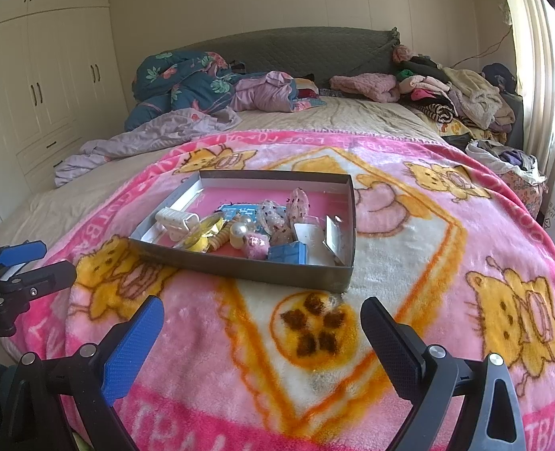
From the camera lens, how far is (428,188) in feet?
1.43

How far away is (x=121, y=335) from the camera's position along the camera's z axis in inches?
2.83

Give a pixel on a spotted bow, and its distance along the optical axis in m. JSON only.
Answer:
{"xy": [298, 205], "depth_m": 0.341}

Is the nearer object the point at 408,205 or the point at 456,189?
the point at 408,205

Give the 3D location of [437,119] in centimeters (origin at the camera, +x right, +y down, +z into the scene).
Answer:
(100.6, -65.8, 118.7)

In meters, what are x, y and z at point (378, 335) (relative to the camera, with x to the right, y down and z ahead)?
(0.044, 0.047, 0.091)

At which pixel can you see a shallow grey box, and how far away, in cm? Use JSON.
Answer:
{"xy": [240, 270], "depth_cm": 27.4}

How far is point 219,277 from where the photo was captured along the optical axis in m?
0.29

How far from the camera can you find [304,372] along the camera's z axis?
194mm

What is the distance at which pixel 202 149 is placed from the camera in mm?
658

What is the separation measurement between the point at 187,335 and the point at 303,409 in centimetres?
14.1

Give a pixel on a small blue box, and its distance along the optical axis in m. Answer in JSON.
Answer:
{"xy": [286, 254], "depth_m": 0.265}

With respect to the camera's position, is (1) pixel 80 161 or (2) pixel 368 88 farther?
(2) pixel 368 88

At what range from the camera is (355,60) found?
5.080 ft

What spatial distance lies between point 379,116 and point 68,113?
8.537 feet

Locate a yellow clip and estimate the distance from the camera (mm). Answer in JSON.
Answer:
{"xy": [203, 235], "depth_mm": 306}

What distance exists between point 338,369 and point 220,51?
2329 millimetres

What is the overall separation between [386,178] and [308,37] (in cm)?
178.1

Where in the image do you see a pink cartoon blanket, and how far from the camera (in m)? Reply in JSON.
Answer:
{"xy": [224, 349], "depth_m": 0.214}

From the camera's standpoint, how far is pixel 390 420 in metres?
0.14

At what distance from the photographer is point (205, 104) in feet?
3.82

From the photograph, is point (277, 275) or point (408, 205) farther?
point (408, 205)
